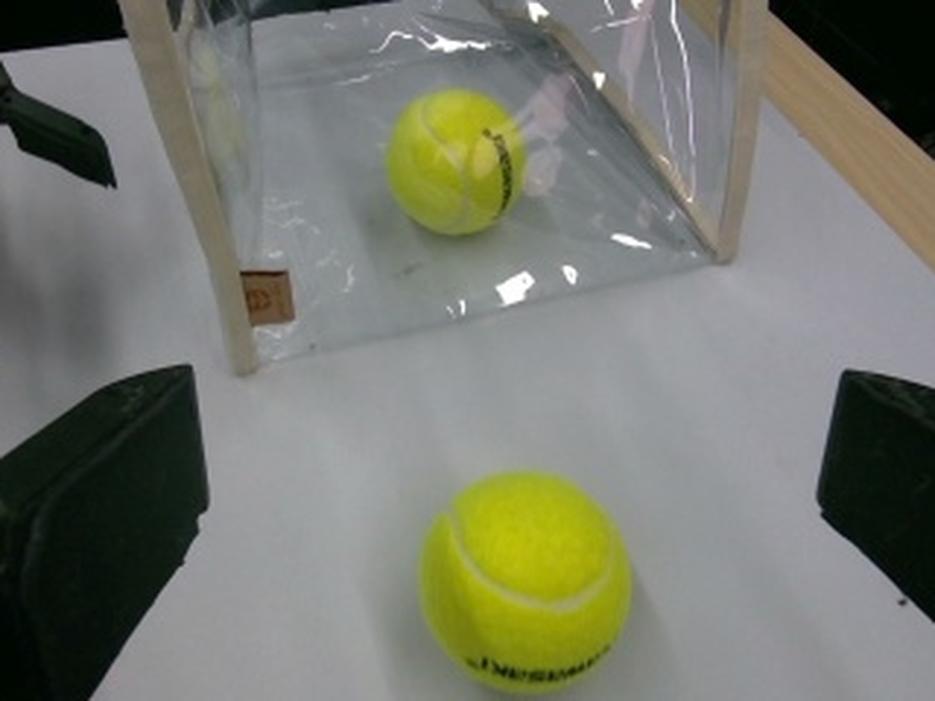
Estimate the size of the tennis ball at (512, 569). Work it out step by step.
True size ≈ 6.0 cm
Edges: (451, 508), (600, 656)
Apparent size = √((600 - 451)² + (656 - 508)²) = 210 px
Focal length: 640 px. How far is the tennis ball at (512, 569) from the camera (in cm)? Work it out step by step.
Depth = focal length × true size / apparent size = 640 × 6.0 / 210 = 18.3 cm
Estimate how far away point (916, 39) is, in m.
1.295
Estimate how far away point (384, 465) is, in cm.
25.5
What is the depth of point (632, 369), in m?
0.286
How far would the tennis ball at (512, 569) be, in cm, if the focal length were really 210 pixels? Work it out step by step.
Depth = focal length × true size / apparent size = 210 × 6.0 / 210 = 6.0 cm
